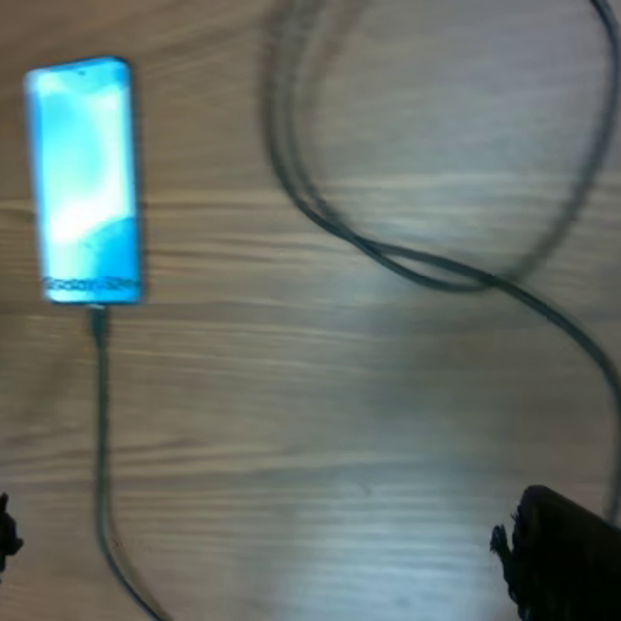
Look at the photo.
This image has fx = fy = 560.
**Question:** Which direction and how far sideways to align the fingertips with the phone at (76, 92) in mm? Roughly is fine.
**Answer:** 125 mm left

**Question:** Would a 570 mm advance of the TCP along its approach vector fall short of the phone? Yes or no?
**Answer:** no

